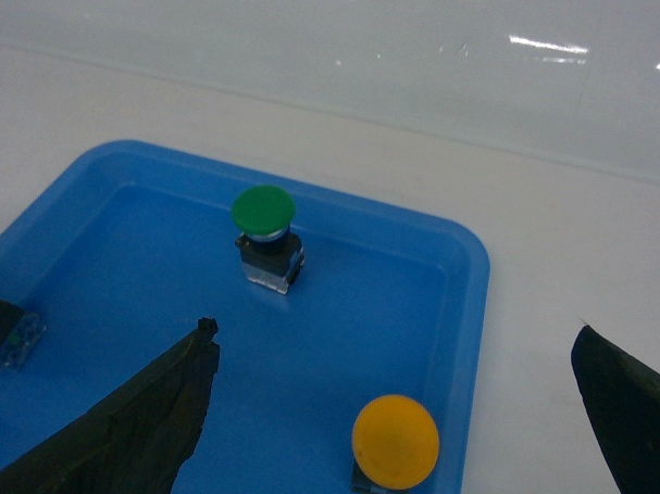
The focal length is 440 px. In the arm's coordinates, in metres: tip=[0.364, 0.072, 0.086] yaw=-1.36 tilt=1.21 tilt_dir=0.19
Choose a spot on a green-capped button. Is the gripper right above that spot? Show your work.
Green-capped button: pixel (263, 213)
Going straight down, the gripper lands at: (364, 459)
Gap right in the picture ≈ -0.063 m
Gap up in the picture ≈ 0.138 m
Picture right, in the arm's axes = (cos(yaw), sin(yaw)) = (cos(-1.36), sin(-1.36)) = (0.209, -0.978)
Picture up, in the arm's axes = (-sin(yaw), cos(yaw)) = (0.978, 0.209)
Move = gap right · picture right + gap up · picture up = -0.063 · (0.209, -0.978) + 0.138 · (0.978, 0.209) = (0.122, 0.090) m
Goal = tip + move = (0.364, 0.072) + (0.122, 0.090) = (0.486, 0.162) m
Length of the move = √(0.122² + 0.090²) = 0.152 m
Lined up (within 0.02 m)? 0.152 ≥ 0.02, so no
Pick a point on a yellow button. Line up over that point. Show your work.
Yellow button: pixel (394, 443)
Going straight down, the gripper lands at: (364, 459)
Gap right in the picture ≈ 0.014 m
Gap up in the picture ≈ 0.007 m
Picture right, in the arm's axes = (cos(yaw), sin(yaw)) = (cos(-1.36), sin(-1.36)) = (0.209, -0.978)
Picture up, in the arm's axes = (-sin(yaw), cos(yaw)) = (0.978, 0.209)
Move = gap right · picture right + gap up · picture up = 0.014 · (0.209, -0.978) + 0.007 · (0.978, 0.209) = (0.010, -0.012) m
Goal = tip + move = (0.364, 0.072) + (0.010, -0.012) = (0.374, 0.060) m
Length of the move = √(0.010² + (-0.012)²) = 0.016 m
Lined up to begin with (within 0.02 m)? 0.016 < 0.02, so yes
